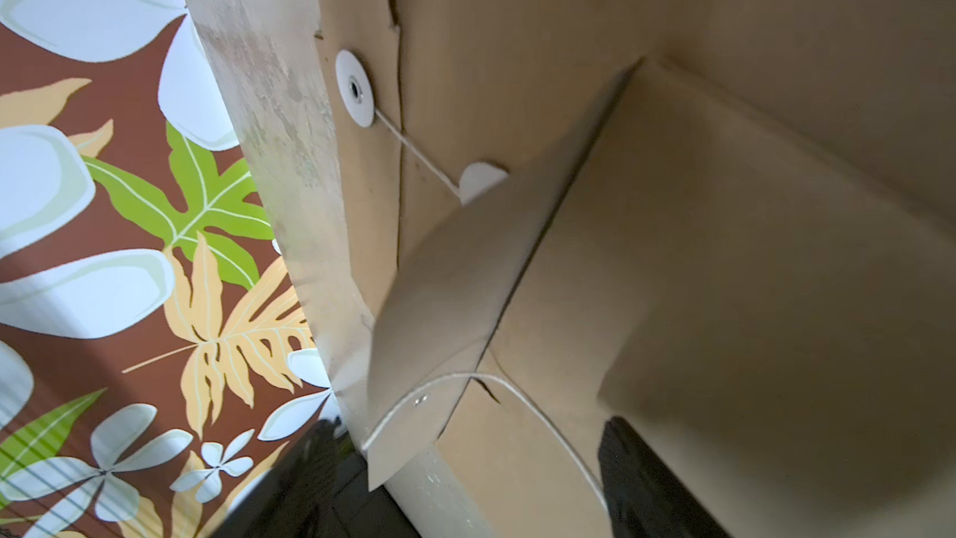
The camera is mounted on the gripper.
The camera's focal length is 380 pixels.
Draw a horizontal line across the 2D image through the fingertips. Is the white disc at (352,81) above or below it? above
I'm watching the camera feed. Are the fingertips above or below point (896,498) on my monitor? above
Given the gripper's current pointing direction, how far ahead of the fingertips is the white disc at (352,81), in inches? 2.9 in
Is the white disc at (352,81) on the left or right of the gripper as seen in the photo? left
